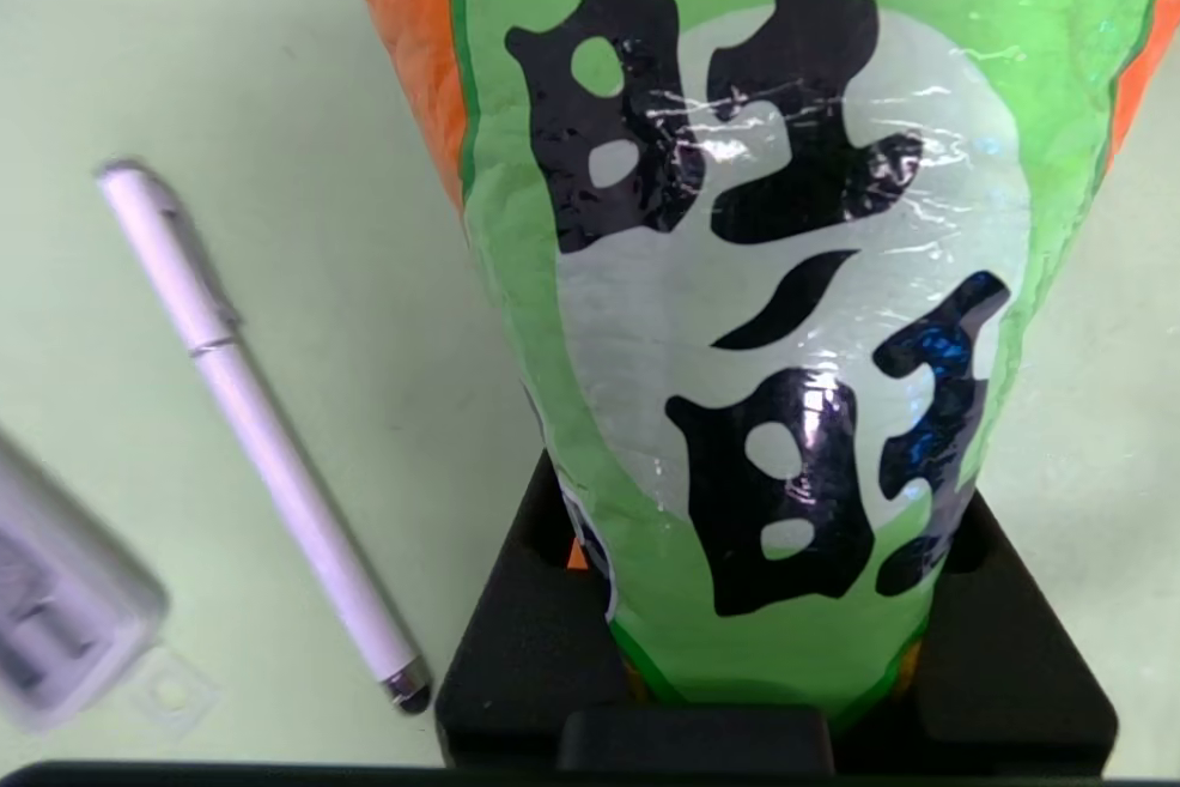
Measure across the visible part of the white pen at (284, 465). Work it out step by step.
Real size ≈ 13.8 cm
Endpoints: (120, 161), (417, 711)
Apparent size = √((417 − 120)² + (711 − 161)²) = 625 px
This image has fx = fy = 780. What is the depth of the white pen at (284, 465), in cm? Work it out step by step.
Distance from the camera = focal length × real size ÷ apparent size = 780 × 13.8 ÷ 625 = 17.2 cm
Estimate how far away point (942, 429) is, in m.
0.063
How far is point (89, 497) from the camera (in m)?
0.179
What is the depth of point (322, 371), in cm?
17.4
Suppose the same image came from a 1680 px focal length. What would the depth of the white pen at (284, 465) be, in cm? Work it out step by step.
Distance from the camera = focal length × real size ÷ apparent size = 1680 × 13.8 ÷ 625 = 37.1 cm
